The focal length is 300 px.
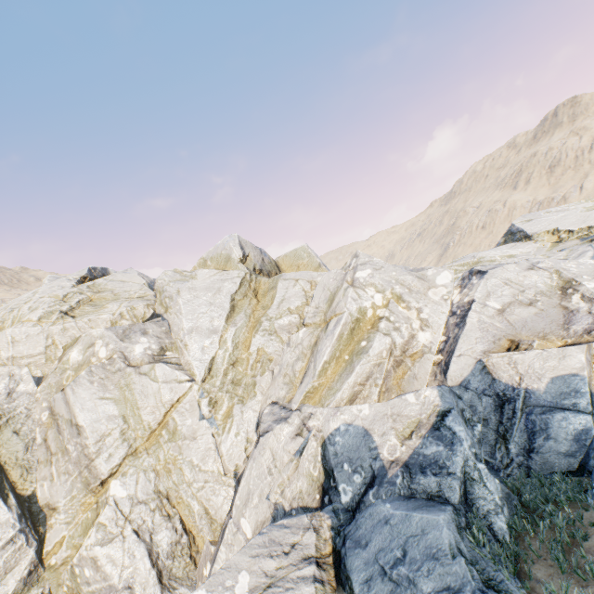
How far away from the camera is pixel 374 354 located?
1065 cm

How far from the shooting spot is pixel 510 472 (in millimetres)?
7852

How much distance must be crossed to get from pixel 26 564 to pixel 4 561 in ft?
2.85

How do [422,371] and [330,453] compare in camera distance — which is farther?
[422,371]

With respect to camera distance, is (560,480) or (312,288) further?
(312,288)

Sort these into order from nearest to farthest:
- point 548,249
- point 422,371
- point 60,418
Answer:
point 422,371 < point 60,418 < point 548,249

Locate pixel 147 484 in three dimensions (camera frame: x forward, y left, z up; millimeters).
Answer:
(13172, 6648, -8294)

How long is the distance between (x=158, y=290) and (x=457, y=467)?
777 inches

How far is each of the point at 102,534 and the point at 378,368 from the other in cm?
1326

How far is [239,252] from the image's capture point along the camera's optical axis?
1988 centimetres

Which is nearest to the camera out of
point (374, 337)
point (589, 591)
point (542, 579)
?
point (589, 591)

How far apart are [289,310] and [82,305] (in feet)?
48.5

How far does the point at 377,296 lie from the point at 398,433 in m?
5.67

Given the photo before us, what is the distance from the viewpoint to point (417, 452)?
7562mm

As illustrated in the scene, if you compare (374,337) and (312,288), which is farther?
(312,288)

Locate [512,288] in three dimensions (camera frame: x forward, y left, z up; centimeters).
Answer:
(1065, -774, 32)

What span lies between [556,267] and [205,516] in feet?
54.4

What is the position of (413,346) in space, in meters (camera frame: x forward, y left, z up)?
(10.87, -4.26, -1.82)

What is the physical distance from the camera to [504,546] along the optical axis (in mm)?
5324

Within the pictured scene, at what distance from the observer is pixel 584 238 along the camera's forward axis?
613 inches

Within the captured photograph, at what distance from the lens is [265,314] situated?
1702 centimetres

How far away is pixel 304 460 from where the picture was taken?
9641 mm

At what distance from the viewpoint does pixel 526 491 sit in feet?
21.7
